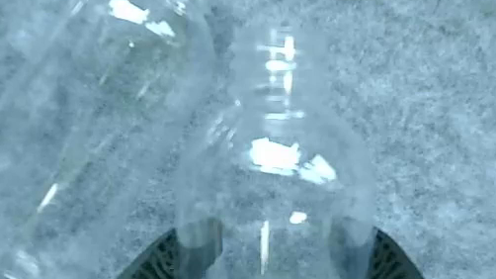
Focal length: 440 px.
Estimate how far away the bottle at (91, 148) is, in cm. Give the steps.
Real size ≈ 5.0 cm
Opposite edges: (5, 92), (143, 182)
Size in pixels = √((143 − 5)² + (182 − 92)²) = 165 px
Depth = focal length × real size / size in pixels = 440 × 5.0 / 165 = 13.3 cm
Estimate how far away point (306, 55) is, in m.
0.141
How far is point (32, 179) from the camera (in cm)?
13.6
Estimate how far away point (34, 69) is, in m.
0.139
